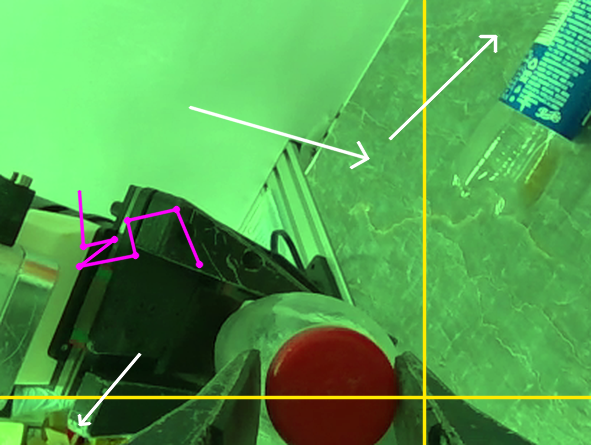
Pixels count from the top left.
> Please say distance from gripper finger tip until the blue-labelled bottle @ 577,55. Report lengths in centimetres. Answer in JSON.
{"value_cm": 28}
